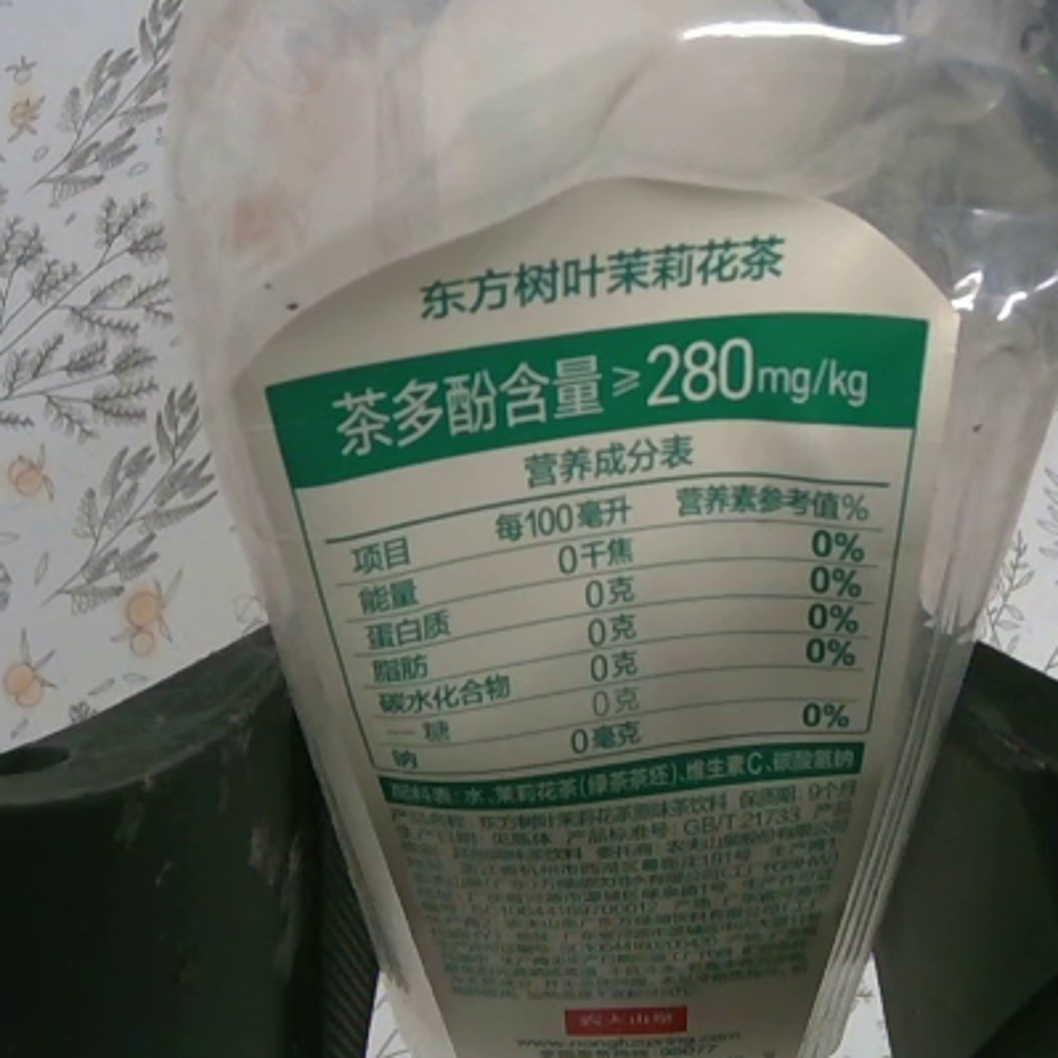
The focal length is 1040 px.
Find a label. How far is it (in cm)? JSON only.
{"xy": [597, 460], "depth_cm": 8.1}
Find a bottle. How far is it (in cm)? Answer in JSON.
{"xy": [536, 247], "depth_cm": 7.5}
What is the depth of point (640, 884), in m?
0.096
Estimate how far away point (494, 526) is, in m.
0.082
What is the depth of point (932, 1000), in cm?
10.0
